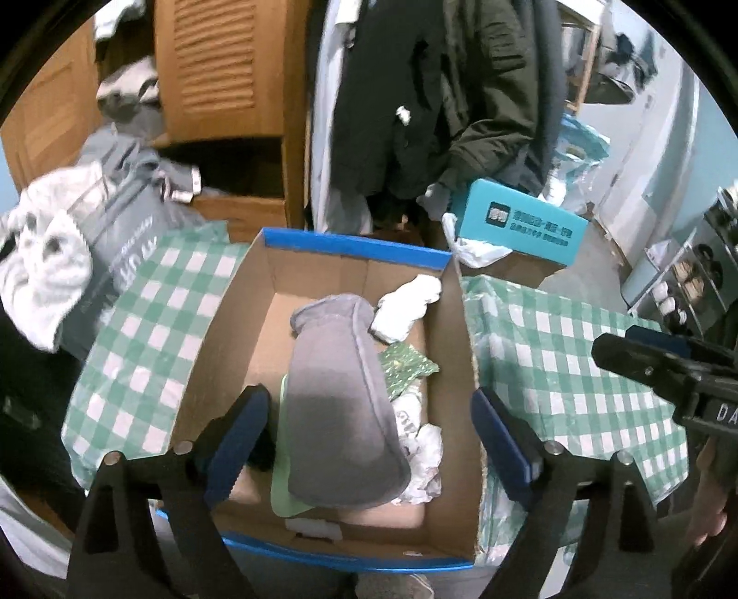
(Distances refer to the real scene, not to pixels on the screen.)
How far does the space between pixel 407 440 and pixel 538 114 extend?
0.638 metres

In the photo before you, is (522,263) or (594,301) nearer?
(522,263)

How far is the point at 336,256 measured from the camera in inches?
12.66

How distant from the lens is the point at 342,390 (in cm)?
24.1

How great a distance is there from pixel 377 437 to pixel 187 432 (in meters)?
0.159

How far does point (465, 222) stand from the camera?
21.75 inches

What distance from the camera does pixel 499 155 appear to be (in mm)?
462

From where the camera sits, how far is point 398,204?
902 millimetres

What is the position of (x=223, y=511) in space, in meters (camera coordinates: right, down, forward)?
(-0.144, 0.201, 0.203)

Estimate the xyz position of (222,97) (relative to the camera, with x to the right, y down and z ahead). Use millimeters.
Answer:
(-358, -527, 480)

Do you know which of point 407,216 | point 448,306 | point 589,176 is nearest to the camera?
point 448,306

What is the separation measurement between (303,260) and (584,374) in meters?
0.469

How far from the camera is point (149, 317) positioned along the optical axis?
1.081ft

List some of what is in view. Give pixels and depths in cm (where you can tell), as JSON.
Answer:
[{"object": "white towel", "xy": [46, 267]}, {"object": "green-and-white checked tablecloth", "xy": [553, 368], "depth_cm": 35.7}, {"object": "teal box", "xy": [526, 226], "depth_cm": 54.2}, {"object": "wooden louvred wardrobe", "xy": [216, 78]}, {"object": "shoe rack", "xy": [687, 276]}, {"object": "grey bag", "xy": [124, 257]}]

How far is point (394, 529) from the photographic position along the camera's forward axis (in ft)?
0.718

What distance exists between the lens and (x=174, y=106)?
1.559 ft

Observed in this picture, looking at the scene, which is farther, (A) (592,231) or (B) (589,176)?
(A) (592,231)

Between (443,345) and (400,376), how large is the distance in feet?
0.188
